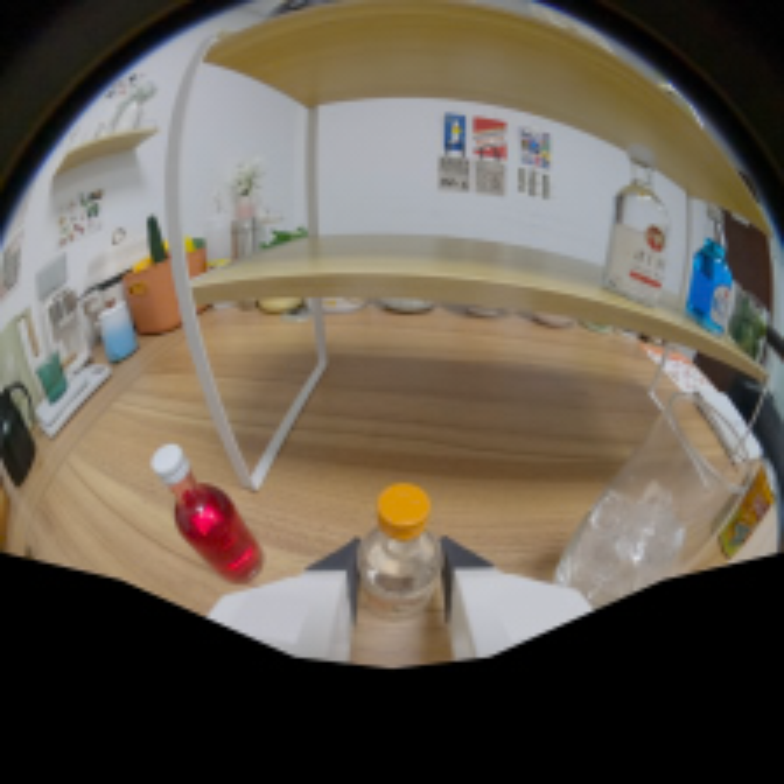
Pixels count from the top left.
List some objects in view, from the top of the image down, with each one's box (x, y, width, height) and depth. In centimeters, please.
white flower: [231, 158, 35, 38]; 95.1 cm
terracotta pot: [122, 248, 84, 84]; 44.6 cm
red bottle with white cap: [150, 444, 112, 140]; 12.1 cm

